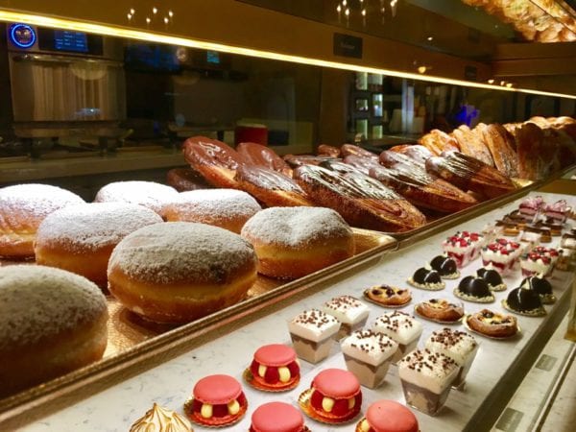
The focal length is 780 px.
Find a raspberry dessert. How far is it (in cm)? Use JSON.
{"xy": [275, 368], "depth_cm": 69.4}
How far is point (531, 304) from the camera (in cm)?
89.6
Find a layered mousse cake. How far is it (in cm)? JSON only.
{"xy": [427, 379], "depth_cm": 67.4}
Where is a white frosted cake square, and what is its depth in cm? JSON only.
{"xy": [455, 349], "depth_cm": 73.4}
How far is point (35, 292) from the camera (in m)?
0.441
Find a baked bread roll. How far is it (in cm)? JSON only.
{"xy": [180, 270], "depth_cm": 49.2}
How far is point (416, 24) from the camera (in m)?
0.839
